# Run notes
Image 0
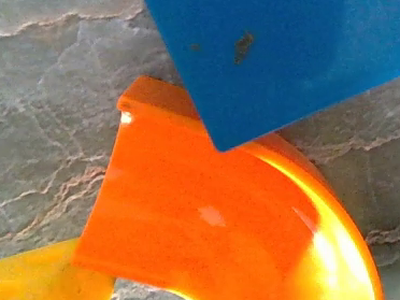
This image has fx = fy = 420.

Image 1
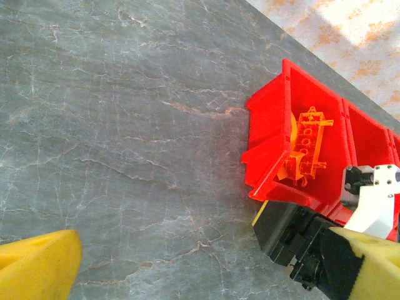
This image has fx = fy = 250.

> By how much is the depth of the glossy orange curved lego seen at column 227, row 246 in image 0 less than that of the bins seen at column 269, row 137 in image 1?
21.8 centimetres
